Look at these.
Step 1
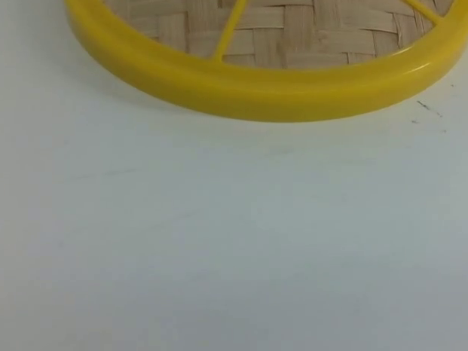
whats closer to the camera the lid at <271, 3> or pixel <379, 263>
pixel <379, 263>
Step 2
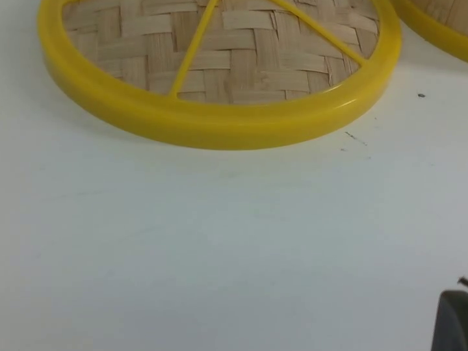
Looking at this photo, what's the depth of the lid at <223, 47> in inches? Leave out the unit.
12.7
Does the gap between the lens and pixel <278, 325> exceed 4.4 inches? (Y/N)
Y.
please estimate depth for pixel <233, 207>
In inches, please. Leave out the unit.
10.9
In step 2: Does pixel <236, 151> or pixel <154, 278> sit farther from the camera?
pixel <236, 151>
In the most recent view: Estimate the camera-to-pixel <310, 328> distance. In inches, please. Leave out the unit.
9.2
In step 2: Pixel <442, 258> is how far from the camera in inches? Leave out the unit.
10.4
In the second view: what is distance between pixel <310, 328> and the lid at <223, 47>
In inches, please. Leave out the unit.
6.4
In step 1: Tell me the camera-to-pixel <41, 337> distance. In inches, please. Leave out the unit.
9.1
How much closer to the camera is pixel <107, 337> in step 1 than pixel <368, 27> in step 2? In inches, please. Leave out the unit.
5.2
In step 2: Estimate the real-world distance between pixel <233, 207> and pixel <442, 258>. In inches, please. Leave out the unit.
3.9
